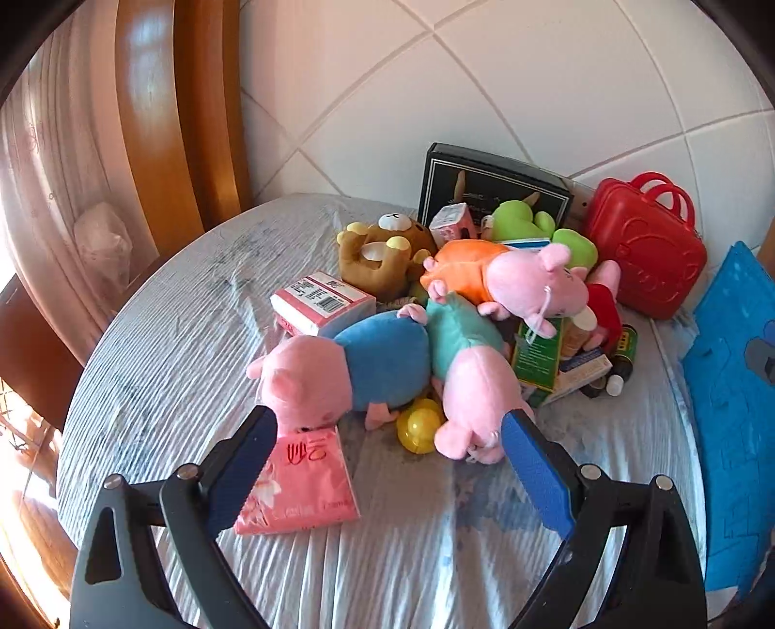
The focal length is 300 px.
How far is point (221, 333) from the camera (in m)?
0.388
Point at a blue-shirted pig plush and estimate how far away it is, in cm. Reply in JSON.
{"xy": [349, 373], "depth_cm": 27.0}
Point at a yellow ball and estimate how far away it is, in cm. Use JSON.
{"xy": [419, 431], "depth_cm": 26.3}
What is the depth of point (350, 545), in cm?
22.7
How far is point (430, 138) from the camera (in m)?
0.533
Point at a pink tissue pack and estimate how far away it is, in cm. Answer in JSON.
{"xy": [298, 484], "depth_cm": 22.1}
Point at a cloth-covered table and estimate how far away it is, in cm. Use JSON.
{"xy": [412, 557], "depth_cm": 22.2}
